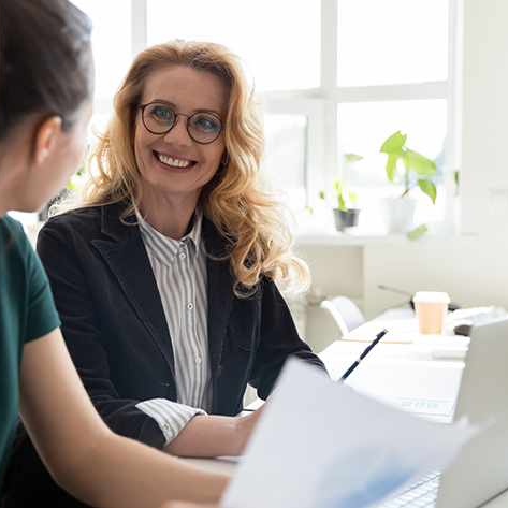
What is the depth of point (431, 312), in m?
2.320
